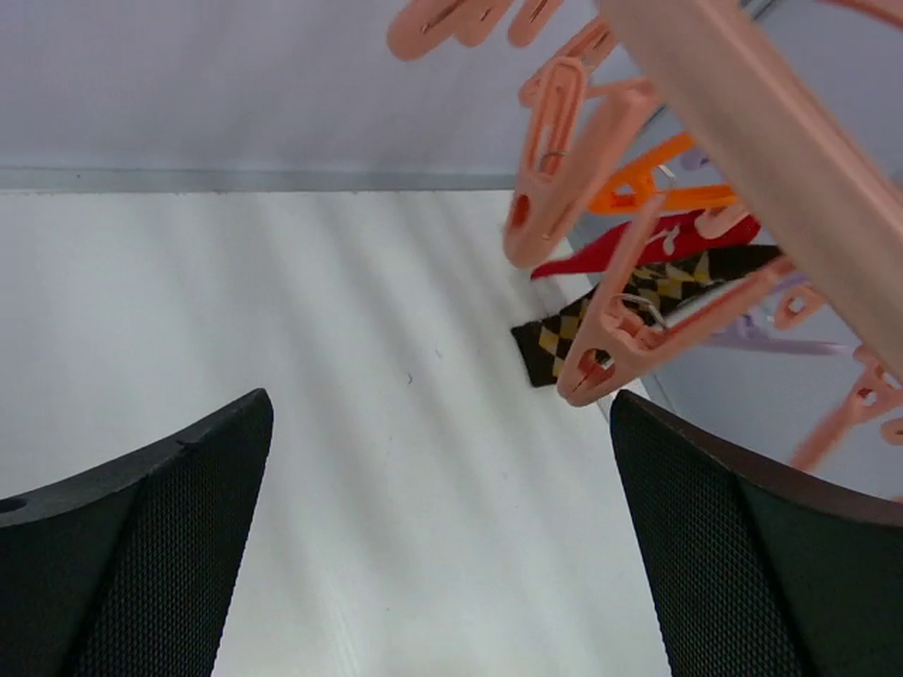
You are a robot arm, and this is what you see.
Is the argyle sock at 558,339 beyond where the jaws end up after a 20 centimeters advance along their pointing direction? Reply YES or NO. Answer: YES.
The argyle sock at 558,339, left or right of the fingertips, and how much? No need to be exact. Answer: Right: 11 centimeters.
